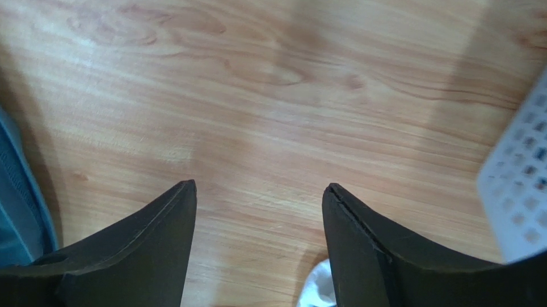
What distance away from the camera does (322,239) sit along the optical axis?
271mm

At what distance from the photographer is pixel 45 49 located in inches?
7.63

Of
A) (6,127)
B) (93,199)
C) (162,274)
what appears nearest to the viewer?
(162,274)

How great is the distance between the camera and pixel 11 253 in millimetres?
251

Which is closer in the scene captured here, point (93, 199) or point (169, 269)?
point (169, 269)

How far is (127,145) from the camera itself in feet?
0.737

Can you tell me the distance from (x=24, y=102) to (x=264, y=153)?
0.478 feet

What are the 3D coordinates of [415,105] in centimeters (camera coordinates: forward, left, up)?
(22.4, -8.6, 3.0)

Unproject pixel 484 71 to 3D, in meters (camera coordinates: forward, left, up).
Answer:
(0.217, -0.124, 0.048)

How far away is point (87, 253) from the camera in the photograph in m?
0.075

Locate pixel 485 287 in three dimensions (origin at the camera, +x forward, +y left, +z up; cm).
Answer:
(4.7, -2.6, -1.7)

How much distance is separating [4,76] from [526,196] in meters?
0.288

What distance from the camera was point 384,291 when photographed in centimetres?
7.5

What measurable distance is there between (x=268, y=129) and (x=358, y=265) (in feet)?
0.461

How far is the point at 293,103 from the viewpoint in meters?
0.219

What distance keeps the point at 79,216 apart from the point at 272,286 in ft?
0.502

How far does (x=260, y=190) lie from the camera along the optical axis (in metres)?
0.247

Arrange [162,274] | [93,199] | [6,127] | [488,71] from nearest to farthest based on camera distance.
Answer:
[162,274], [6,127], [488,71], [93,199]

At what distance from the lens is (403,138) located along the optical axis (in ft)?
0.770

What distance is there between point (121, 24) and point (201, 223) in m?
0.139

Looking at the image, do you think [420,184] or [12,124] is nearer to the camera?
[12,124]
